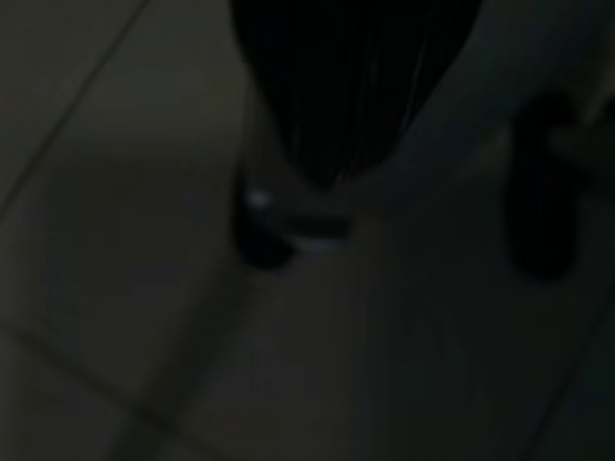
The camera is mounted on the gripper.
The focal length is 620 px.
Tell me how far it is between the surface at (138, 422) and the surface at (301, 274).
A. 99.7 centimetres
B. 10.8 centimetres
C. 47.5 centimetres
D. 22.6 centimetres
D
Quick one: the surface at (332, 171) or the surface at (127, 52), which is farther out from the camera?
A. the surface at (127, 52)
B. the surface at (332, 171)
A
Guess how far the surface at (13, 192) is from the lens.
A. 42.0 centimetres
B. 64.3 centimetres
B
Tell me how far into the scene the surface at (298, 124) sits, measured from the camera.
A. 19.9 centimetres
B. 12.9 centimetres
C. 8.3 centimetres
C
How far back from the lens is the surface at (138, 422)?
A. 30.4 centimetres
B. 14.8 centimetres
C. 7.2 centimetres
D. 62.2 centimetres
D
